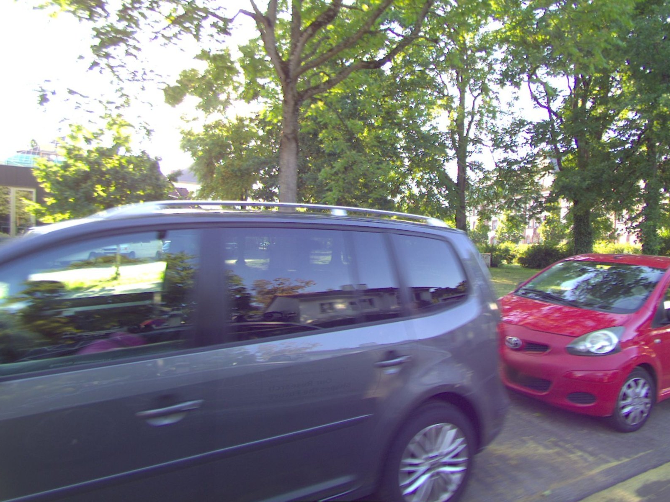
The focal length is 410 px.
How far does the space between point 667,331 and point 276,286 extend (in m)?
3.60

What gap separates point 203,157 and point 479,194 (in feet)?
72.2

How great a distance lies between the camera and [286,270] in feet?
10.5

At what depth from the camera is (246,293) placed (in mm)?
3276

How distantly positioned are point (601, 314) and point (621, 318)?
0.16 m

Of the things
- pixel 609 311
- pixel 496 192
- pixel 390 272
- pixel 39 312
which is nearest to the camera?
pixel 390 272

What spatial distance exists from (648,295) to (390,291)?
10.2ft

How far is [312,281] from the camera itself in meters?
2.44

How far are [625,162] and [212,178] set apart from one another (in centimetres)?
2166

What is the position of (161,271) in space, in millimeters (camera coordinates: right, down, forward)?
(-1205, 136, 2882)

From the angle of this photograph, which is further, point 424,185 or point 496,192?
point 496,192

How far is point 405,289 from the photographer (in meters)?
2.18

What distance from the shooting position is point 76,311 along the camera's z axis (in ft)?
9.06

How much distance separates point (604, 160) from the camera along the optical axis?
17439 mm

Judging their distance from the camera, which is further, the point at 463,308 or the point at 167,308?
the point at 167,308

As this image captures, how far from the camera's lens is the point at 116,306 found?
289 centimetres

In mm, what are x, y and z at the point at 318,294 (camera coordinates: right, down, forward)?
(-96, 243, 2371)

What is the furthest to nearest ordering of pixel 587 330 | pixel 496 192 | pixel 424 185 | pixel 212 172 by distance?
1. pixel 496 192
2. pixel 212 172
3. pixel 424 185
4. pixel 587 330

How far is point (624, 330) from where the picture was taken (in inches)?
138

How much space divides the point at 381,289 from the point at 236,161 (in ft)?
72.5

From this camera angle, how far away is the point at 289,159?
32.6 ft

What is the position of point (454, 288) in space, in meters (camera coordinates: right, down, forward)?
(0.70, 0.21, 2.39)
